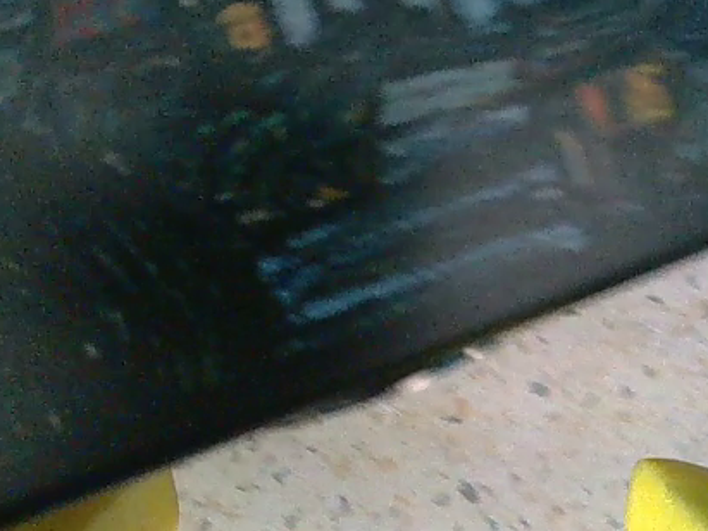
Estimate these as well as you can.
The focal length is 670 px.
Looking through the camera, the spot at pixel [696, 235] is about 5.4 cm away.
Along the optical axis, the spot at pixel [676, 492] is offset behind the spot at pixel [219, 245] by 3.0 cm.
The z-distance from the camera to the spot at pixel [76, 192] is 4.5 cm.
